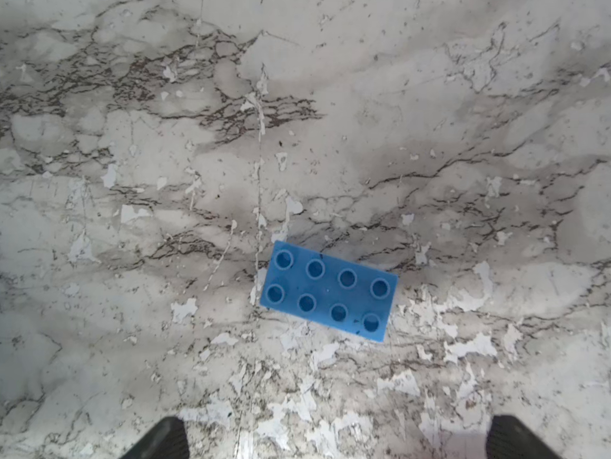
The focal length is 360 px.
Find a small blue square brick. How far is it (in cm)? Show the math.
Pixel: (334, 292)
Endpoints: (267, 272), (391, 309)
Span in the image = sqrt((391 - 267)^2 + (309 - 272)^2) = 129 px
True span ≈ 6.3 cm
Distance = focal length * true span / span in the image = 360 * 6.3 / 129 = 17.6 cm
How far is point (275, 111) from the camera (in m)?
0.199
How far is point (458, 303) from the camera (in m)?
0.188
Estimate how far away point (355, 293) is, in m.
0.174
